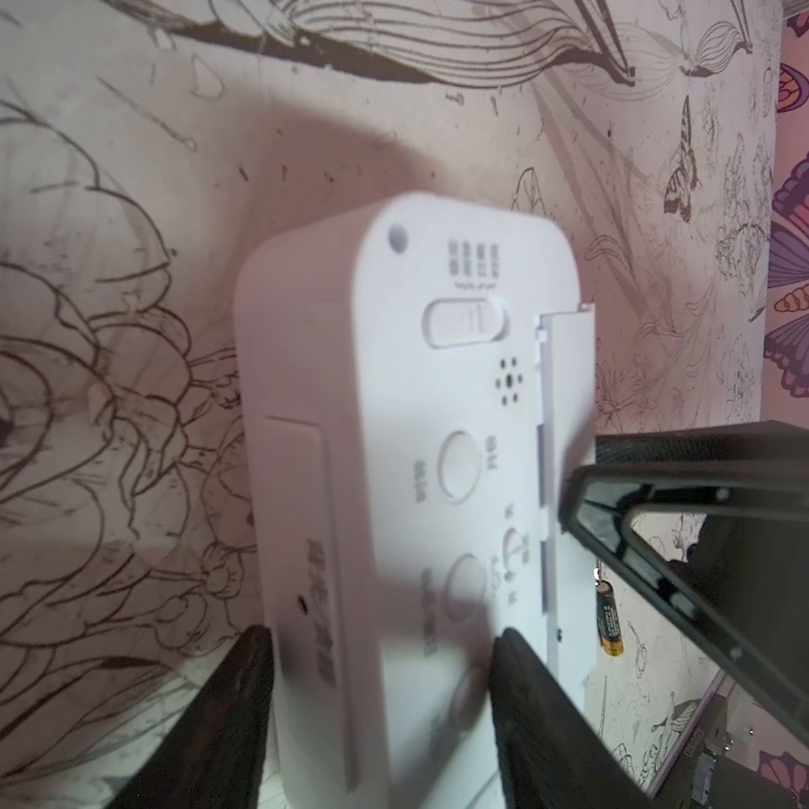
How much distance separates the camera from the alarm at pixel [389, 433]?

approximately 7.2 centimetres

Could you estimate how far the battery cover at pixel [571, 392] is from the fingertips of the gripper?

approximately 7.1 centimetres

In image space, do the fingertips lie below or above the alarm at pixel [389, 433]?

below

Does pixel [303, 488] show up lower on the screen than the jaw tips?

no

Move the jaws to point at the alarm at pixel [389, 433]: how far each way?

0.1 centimetres to the right / 5.1 centimetres up

